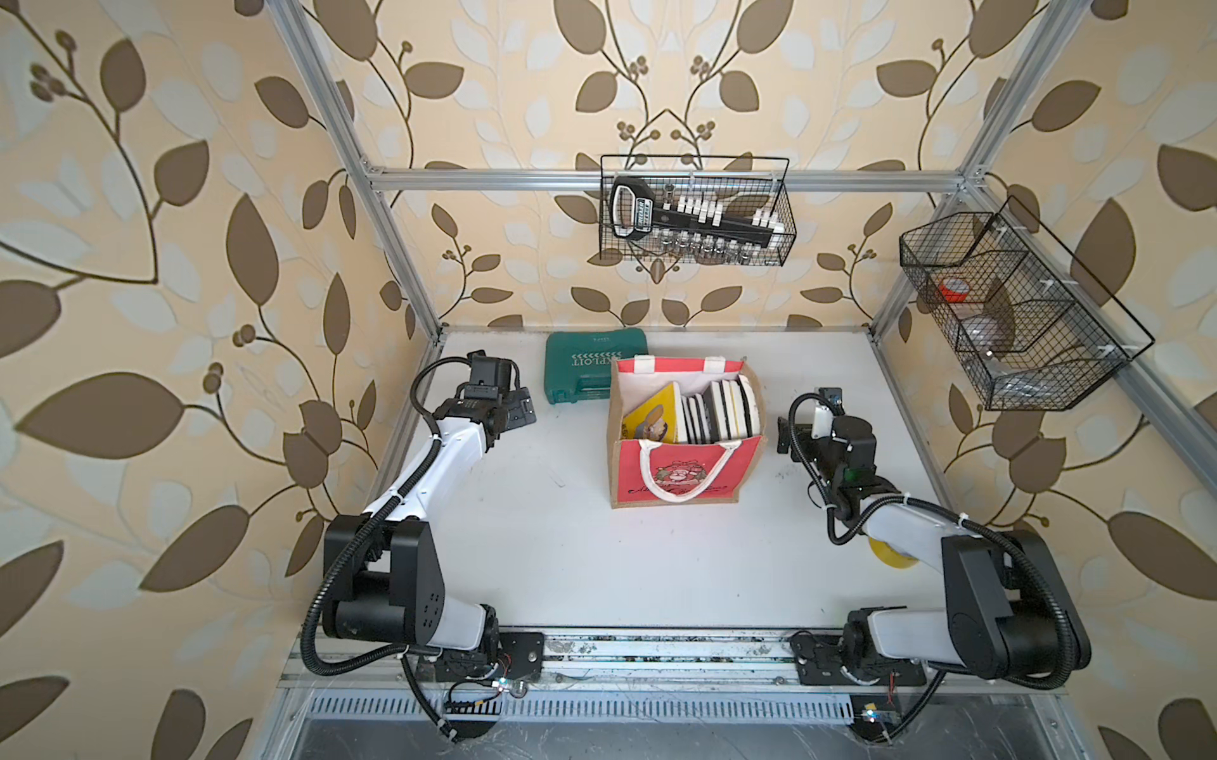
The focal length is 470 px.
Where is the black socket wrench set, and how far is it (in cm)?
(688, 228), 86.6 cm
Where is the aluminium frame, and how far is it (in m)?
(1174, 411), 0.559 m
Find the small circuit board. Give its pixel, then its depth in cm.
(876, 716), 70.6 cm
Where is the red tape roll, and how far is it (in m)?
(952, 289), 0.818 m
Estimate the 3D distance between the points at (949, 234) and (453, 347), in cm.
115.0
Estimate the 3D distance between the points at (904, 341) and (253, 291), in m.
1.32
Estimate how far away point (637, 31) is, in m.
0.76
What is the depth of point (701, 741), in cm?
68.6
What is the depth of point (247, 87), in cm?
68.4
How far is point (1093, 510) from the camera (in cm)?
68.7
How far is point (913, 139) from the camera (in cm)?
88.2
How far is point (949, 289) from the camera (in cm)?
81.8
